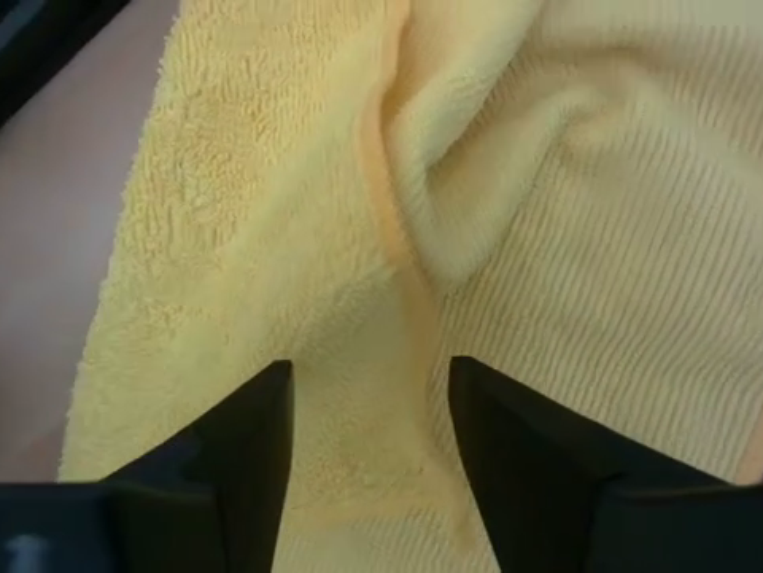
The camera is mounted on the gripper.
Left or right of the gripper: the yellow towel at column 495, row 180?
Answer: Right
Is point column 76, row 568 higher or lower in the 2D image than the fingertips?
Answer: Lower
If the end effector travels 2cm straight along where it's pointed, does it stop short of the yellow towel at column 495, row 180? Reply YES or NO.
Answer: YES
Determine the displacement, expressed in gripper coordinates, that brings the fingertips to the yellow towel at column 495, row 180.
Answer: Right by 3.2cm, up by 3.8cm and forward by 3.0cm
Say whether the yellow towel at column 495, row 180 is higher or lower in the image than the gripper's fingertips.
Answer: Higher
